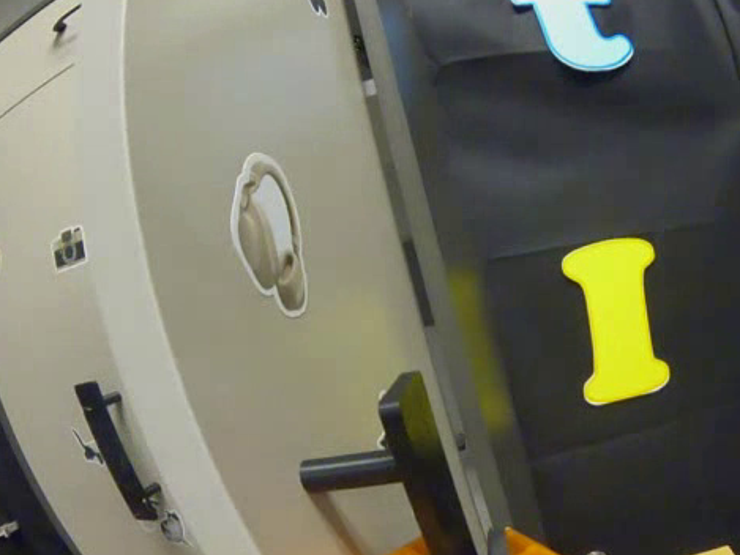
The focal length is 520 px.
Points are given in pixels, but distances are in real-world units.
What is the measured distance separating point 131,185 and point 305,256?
69mm

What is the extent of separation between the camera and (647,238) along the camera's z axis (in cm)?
59.3

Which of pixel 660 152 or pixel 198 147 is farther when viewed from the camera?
pixel 660 152

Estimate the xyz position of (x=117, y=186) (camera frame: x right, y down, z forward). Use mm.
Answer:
(-42, -17, 75)

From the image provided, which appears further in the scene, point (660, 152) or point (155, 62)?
point (660, 152)

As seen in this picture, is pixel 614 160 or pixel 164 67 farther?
pixel 614 160

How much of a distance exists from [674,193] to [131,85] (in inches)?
26.98

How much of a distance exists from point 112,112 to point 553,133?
64.4 centimetres

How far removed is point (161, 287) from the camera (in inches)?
3.02

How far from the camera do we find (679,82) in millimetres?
579

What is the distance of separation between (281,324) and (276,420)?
1.03 inches

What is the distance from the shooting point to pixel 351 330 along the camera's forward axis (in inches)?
6.29

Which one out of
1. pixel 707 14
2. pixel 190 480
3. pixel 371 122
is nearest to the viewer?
pixel 190 480

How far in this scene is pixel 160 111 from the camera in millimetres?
84

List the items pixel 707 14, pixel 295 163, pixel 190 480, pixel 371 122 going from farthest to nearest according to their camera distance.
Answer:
1. pixel 707 14
2. pixel 371 122
3. pixel 295 163
4. pixel 190 480

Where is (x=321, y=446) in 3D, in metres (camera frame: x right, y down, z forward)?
(-0.013, 0.045, 0.113)

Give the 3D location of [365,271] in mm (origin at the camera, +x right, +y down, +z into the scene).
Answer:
(-2, -2, 197)

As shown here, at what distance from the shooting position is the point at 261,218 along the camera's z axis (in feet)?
0.387

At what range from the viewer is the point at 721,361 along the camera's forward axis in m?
0.573

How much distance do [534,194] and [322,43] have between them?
1.559 feet

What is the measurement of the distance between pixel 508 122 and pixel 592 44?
193mm

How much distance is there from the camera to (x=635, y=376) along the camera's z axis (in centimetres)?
59.9

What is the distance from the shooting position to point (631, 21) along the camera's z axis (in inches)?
23.45
